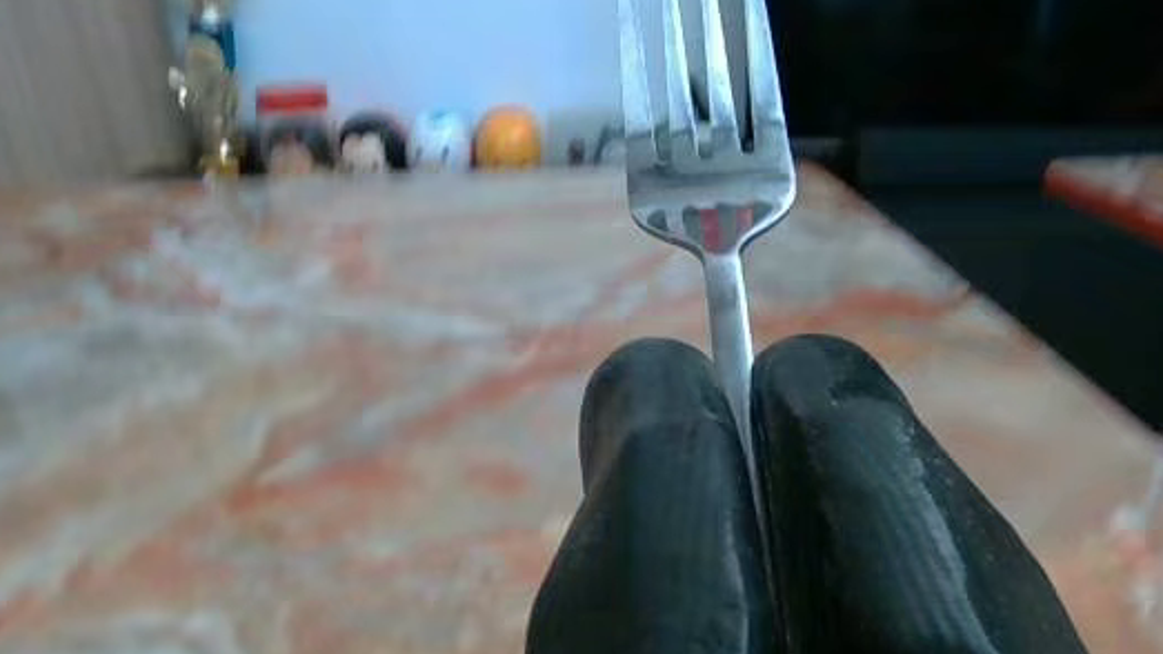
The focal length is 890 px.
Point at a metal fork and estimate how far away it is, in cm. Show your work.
Location: (708, 190)
Opposite edges: (631, 208), (793, 198)
Size in pixels = √((793 − 631)² + (208 − 198)²) = 162 px
Real size ≈ 2.3 cm
Depth = focal length × real size / size in pixels = 890 × 2.3 / 162 = 12.6 cm
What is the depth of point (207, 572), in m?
0.297
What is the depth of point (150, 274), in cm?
56.9
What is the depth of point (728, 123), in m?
0.129
